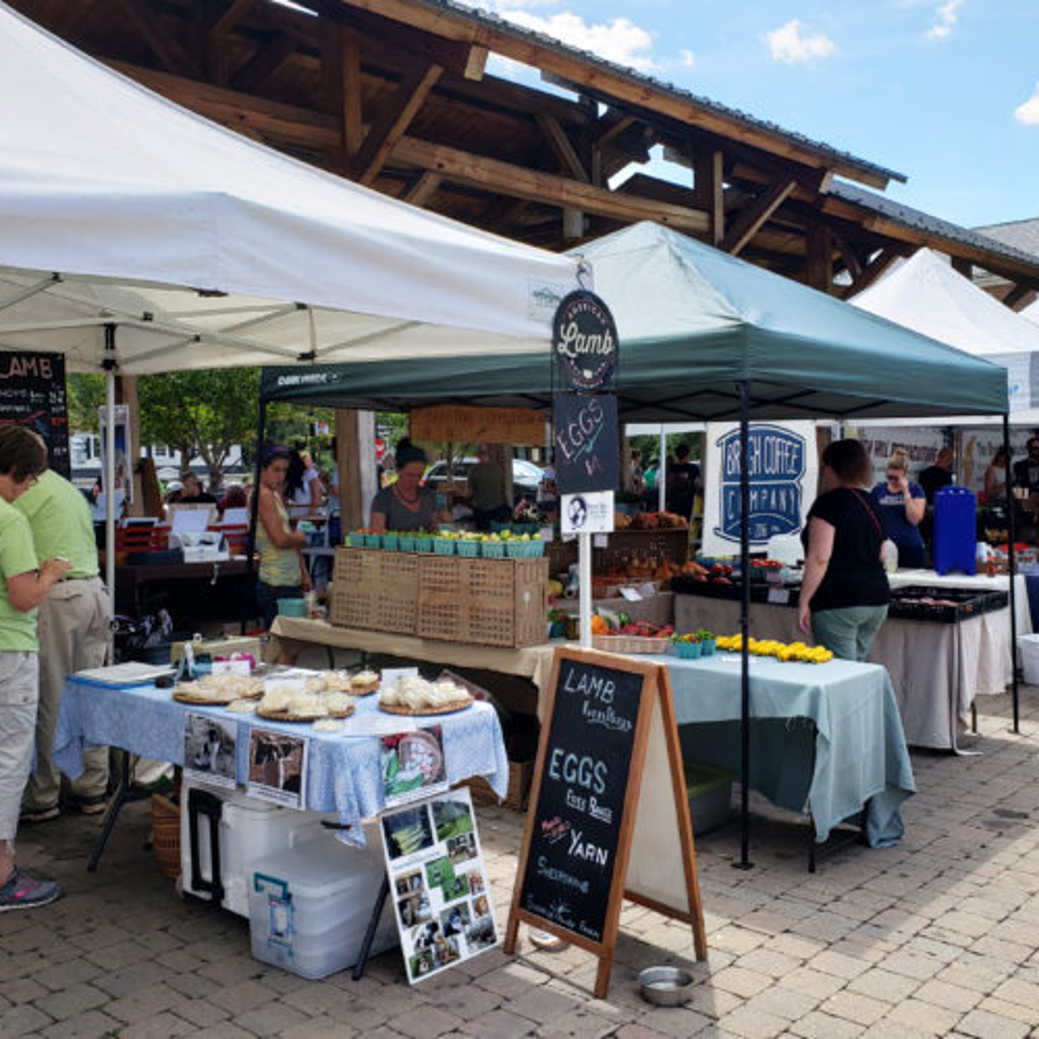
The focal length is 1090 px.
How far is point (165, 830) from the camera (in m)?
4.367
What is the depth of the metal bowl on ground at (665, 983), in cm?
346.1
